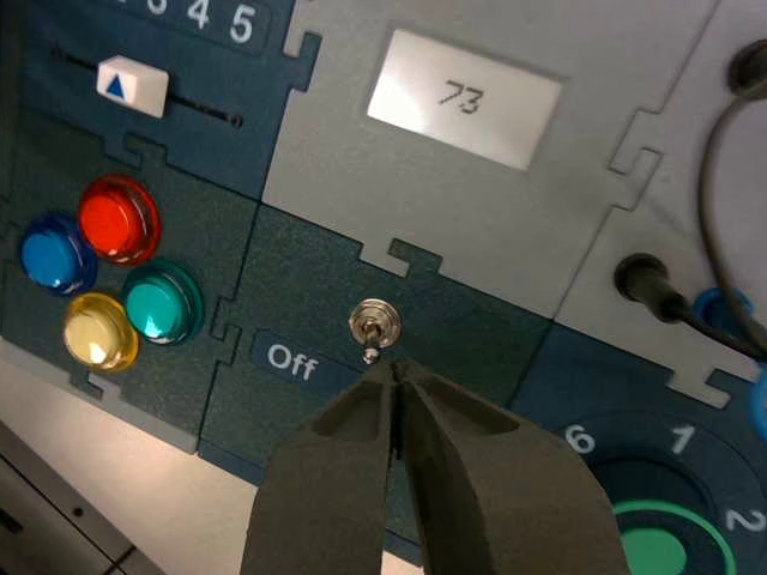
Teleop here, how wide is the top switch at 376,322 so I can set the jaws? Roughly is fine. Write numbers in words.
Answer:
two centimetres
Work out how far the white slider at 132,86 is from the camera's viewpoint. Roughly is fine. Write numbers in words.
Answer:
fifteen centimetres
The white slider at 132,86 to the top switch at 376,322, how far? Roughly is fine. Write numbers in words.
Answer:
ten centimetres
